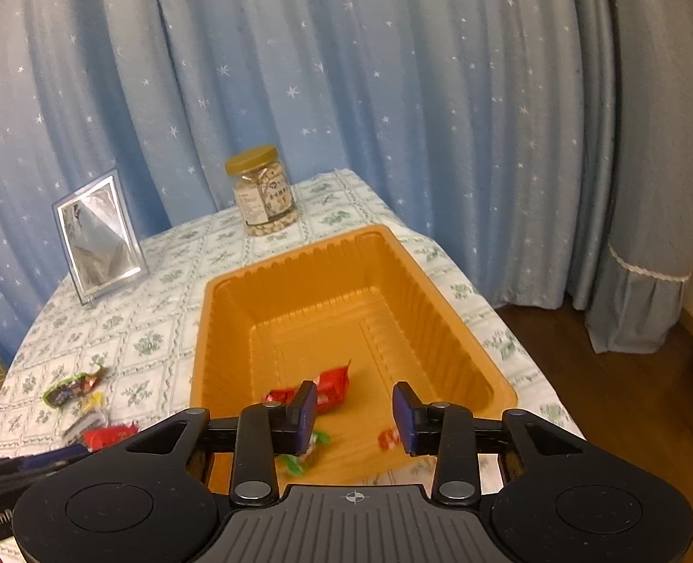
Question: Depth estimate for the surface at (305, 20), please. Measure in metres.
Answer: About 0.602 metres.

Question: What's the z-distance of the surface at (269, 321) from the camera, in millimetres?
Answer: Maybe 397 millimetres.

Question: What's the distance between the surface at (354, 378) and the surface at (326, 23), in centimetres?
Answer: My estimate is 78.3 centimetres.

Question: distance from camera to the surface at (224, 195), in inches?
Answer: Approximately 31.6 inches.

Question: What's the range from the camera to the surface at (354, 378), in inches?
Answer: I'd say 12.1 inches.

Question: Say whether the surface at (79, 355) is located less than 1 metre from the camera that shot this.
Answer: yes

